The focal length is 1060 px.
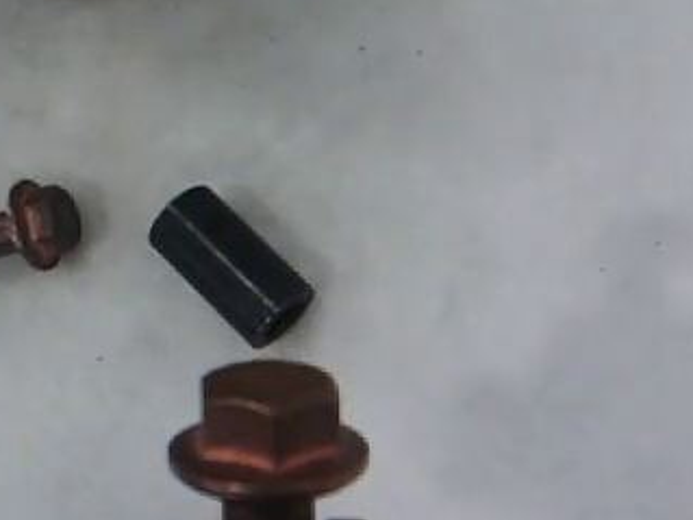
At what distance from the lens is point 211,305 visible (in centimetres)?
23.4

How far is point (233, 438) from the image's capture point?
10.0cm

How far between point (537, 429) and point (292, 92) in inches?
3.53

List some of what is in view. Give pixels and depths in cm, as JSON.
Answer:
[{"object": "copper-coloured hex-head bolt", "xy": [268, 427], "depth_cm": 9.8}]

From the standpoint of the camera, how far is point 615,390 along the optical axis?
218mm

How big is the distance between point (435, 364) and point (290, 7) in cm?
8.6

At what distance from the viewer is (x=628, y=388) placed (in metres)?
0.218

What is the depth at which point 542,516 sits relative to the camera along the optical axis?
0.216 m

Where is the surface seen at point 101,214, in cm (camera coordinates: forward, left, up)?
(24.1, 5.6, 1.0)

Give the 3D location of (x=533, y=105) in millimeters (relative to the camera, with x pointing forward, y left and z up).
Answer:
(230, -39, 32)

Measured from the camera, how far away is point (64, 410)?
235 millimetres

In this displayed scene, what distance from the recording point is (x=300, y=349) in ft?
0.751

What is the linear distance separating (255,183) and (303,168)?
0.011 meters

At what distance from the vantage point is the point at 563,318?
0.222 m

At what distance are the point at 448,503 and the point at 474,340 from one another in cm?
3.4
